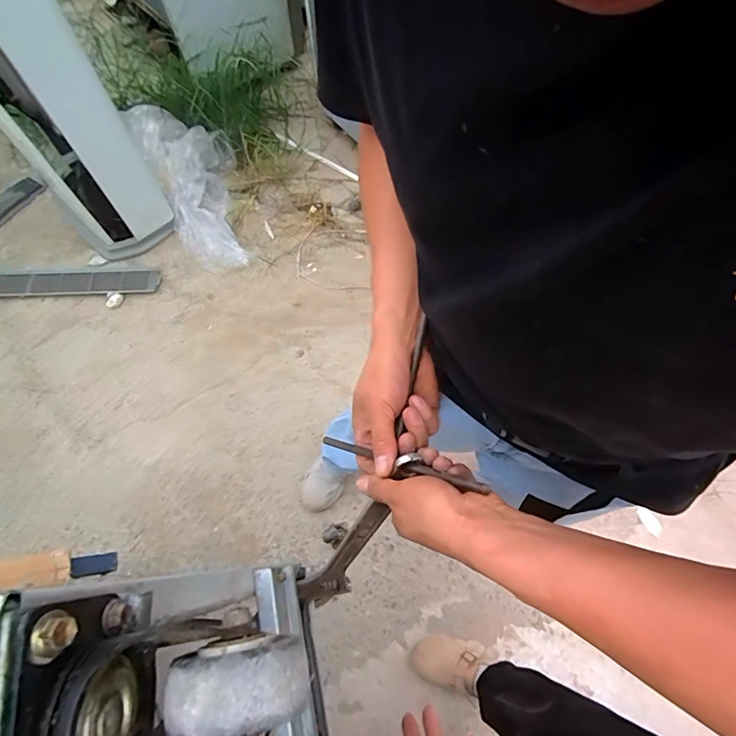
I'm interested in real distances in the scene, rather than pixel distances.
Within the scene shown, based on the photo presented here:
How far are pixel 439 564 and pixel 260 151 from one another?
147.8cm

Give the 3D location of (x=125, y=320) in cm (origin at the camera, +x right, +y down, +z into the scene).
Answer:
(-77.5, -15.2, 143.2)

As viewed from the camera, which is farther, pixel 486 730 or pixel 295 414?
pixel 295 414

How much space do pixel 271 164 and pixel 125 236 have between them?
0.575m

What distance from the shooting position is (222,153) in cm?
161.3

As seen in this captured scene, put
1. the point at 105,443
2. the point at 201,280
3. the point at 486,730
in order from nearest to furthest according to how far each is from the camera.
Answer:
the point at 486,730 < the point at 105,443 < the point at 201,280

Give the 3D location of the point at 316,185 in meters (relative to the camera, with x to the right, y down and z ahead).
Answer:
(-0.189, -0.672, 1.653)

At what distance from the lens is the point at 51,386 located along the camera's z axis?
4.418 feet

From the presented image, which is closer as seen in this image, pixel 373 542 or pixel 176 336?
pixel 373 542

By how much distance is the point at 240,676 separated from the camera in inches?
5.67

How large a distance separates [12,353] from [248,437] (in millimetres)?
807

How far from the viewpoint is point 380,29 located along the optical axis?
0.833 ft

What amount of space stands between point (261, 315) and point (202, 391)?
309mm

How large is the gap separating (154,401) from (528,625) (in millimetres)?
1198

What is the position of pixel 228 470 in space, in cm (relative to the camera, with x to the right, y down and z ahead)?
(-40.0, 29.2, 128.3)

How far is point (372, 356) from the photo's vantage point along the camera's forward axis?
0.426m

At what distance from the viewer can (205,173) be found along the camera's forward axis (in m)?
1.608

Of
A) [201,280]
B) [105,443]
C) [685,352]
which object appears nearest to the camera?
[685,352]

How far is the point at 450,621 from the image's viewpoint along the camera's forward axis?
1.123 m

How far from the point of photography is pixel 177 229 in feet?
5.053

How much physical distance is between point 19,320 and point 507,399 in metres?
1.662

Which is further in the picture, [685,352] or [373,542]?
[373,542]

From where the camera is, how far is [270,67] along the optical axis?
5.326 ft
